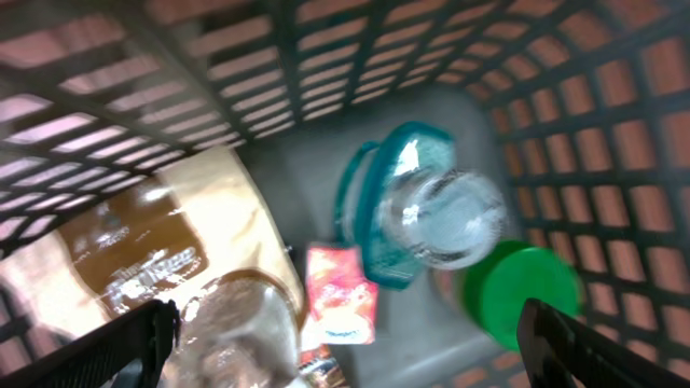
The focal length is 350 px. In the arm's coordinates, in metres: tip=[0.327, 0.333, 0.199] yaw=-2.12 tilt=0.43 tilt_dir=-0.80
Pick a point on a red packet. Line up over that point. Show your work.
Red packet: pixel (343, 294)
Going straight down, the gripper lands at: (318, 229)
Error right in the image ≈ 0.017 m
Error up in the image ≈ -0.043 m
Image right, in the arm's axes = (cos(yaw), sin(yaw)) = (cos(-2.12), sin(-2.12)) = (-0.522, -0.853)
Image up, in the arm's axes = (-sin(yaw), cos(yaw)) = (0.853, -0.522)
Move = error right × image right + error up × image up = 0.017 × (-0.522, -0.853) + (-0.043) × (0.853, -0.522) = (-0.046, 0.008) m
New position = tip + move = (0.327, 0.333) + (-0.046, 0.008) = (0.281, 0.341) m
Length of the move = √((-0.046)² + 0.008²) = 0.047 m
Already lined up (within 0.02 m)? 0.047 ≥ 0.02, so no
